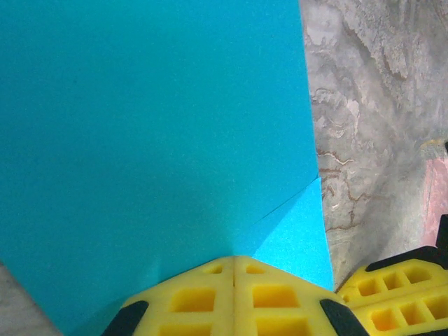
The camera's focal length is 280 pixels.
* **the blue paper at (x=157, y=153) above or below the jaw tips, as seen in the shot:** Above.
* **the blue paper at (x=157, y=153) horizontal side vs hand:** Left.
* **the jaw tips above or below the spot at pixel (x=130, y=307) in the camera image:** Above.
